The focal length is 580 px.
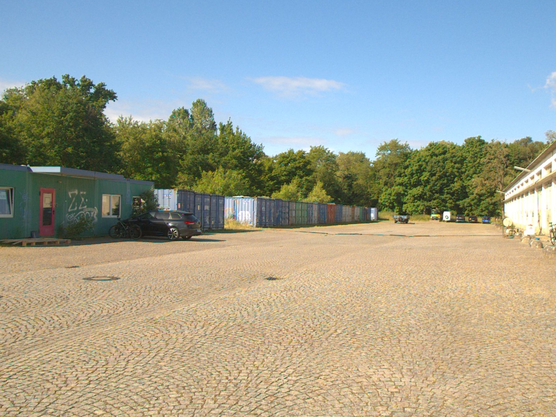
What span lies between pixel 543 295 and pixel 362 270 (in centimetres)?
604

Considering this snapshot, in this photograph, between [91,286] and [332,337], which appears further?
[91,286]

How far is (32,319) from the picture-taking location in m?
8.41

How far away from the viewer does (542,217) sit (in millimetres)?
42284

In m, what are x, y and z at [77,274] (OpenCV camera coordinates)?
(-4.82, 1.51, 14.14)

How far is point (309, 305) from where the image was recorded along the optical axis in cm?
975

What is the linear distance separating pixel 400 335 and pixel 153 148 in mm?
70508

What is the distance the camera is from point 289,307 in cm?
979

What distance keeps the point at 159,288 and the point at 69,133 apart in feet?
164

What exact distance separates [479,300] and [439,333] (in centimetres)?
323

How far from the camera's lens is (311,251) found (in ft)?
77.6

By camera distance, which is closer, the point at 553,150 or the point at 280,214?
the point at 553,150

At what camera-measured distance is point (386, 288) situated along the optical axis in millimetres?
11888

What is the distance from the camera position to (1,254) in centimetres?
1955

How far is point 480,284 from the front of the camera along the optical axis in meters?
12.3

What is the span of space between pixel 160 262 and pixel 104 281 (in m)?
5.58

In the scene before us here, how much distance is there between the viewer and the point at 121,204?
31.9m

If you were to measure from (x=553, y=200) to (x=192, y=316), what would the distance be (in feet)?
110

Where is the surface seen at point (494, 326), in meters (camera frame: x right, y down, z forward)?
(2.87, 1.49, 7.61)

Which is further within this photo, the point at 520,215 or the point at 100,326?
the point at 520,215

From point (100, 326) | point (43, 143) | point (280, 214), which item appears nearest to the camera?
point (100, 326)

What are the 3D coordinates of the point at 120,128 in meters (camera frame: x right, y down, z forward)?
(-20.00, -9.69, 74.36)

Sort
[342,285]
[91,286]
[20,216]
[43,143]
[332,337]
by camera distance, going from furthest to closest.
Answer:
[43,143]
[20,216]
[342,285]
[91,286]
[332,337]
